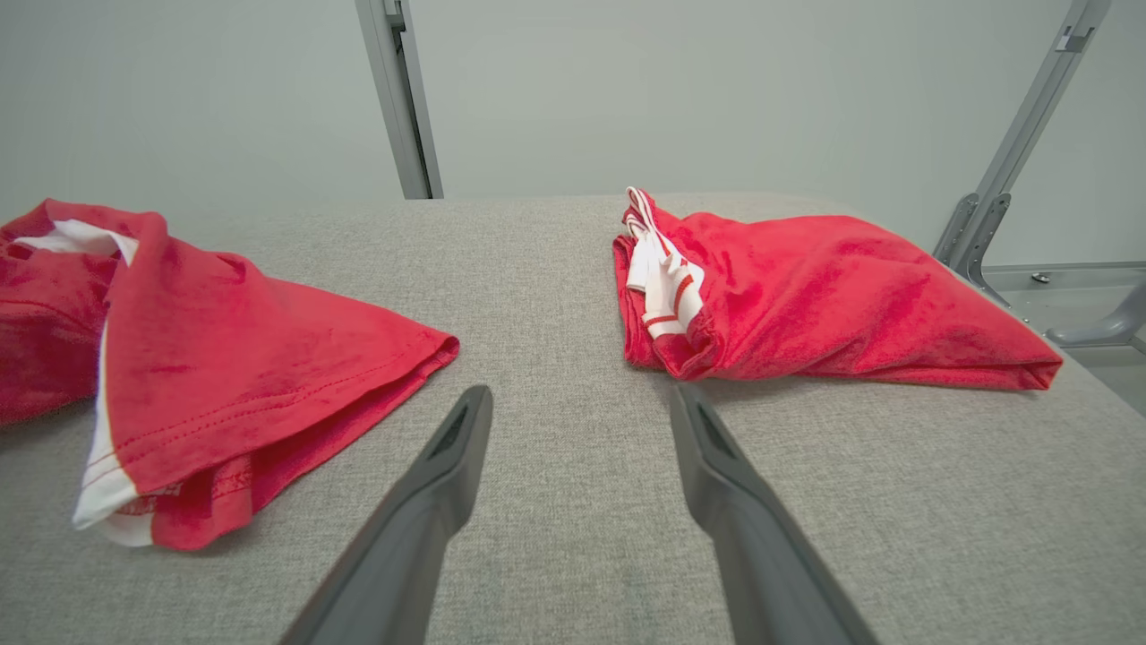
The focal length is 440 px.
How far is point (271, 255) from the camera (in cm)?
30.0
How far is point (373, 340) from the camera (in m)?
0.201
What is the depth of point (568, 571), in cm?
14.1
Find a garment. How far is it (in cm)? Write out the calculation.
Pixel: (208, 368)
Endpoints: (124, 544), (242, 257)
Span in pixels = √((242 − 124)² + (544 − 257)²) = 310 px
Physical span ≈ 12.4 cm
Distance = focal length × physical span / span in pixels = 440 × 12.4 / 310 = 17.6 cm
